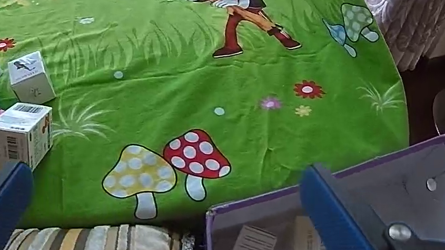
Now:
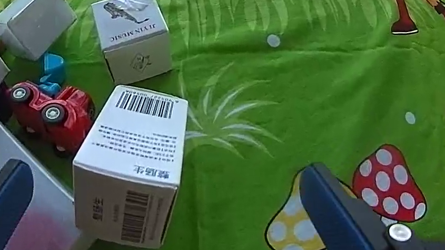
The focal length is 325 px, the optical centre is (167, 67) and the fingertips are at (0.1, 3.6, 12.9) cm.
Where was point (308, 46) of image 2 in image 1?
[143, 75]
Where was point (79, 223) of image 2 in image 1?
out of view
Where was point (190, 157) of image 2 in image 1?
[60, 142]
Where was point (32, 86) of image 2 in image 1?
out of view
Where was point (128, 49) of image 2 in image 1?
[24, 84]
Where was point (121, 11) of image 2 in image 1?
[22, 65]
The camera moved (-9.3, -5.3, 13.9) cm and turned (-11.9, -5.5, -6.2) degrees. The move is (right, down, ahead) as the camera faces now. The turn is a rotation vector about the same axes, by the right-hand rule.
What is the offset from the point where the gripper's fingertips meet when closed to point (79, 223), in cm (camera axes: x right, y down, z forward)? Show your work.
Same point in image 1: out of view, so can't triangulate
Estimated depth: about 12.3 cm
Right of the camera: about -3.8 cm
Down from the camera: about 6.6 cm
Offset = (right, down, depth) - fingertips = (-3.8, 6.6, 12.3) - (0.1, 3.6, 12.9) = (-3.9, 3.0, -0.6) cm
Would closing now pinch that exact spot? no
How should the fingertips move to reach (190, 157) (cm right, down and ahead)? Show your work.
Same point in image 1: (60, 142)
Lens distortion: too large to triangulate
Estimated depth: about 18.4 cm
Right of the camera: about 1.4 cm
Down from the camera: about 5.3 cm
Offset = (right, down, depth) - fingertips = (1.4, 5.3, 18.4) - (0.1, 3.6, 12.9) = (1.3, 1.7, 5.5) cm
Would closing now pinch that exact spot? no
